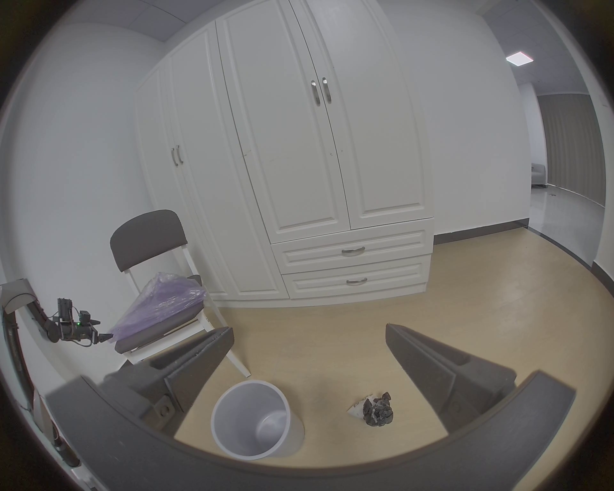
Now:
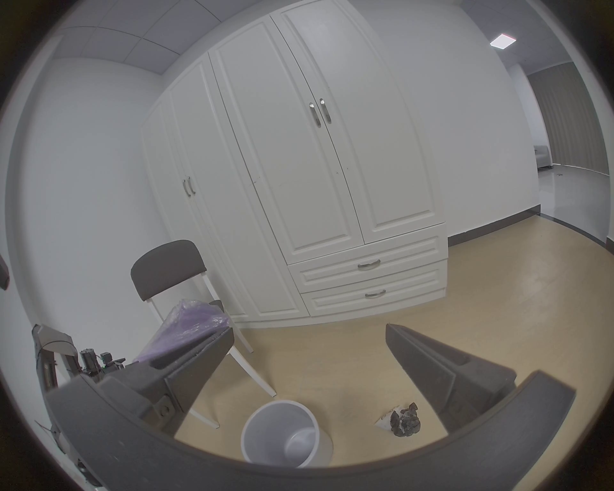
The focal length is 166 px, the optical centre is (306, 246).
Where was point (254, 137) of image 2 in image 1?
[250, 109]
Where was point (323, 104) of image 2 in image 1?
[326, 83]
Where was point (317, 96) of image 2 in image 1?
[320, 74]
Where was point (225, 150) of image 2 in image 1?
[219, 120]
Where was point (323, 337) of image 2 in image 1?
[301, 320]
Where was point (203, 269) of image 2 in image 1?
[184, 242]
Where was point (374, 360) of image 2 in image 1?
[350, 347]
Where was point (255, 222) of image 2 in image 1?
[242, 196]
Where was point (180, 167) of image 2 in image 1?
[171, 135]
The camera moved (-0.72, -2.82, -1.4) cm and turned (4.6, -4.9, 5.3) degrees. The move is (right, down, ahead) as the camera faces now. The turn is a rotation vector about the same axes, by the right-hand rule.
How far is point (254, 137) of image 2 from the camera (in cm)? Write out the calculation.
Match in image 1: (250, 109)
Lens distortion: too large to triangulate
Depth ≈ 65.1 cm
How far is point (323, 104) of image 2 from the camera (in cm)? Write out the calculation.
Match in image 1: (326, 83)
Lens distortion: too large to triangulate
Depth ≈ 54.5 cm
